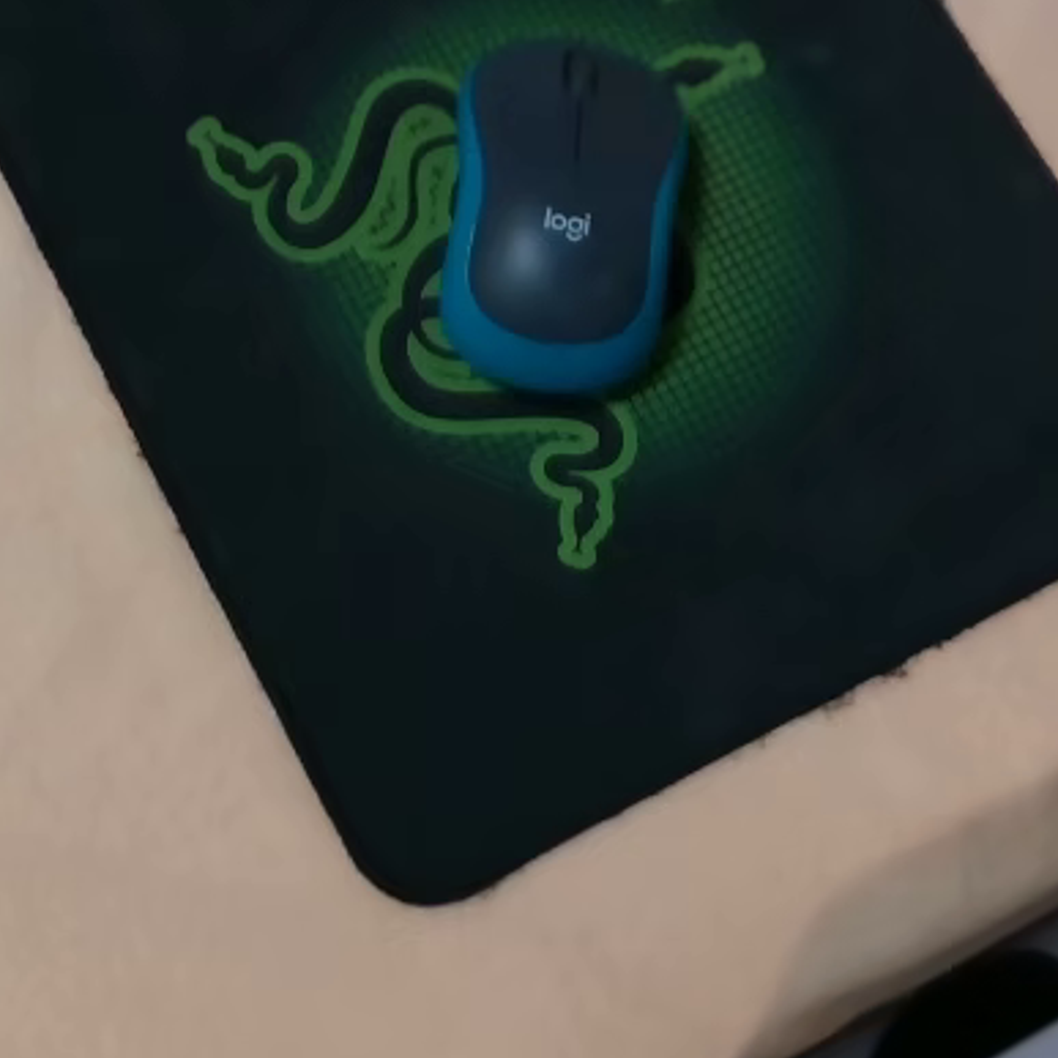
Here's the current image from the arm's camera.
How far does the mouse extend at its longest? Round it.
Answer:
9 centimetres
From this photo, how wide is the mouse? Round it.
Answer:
5 centimetres
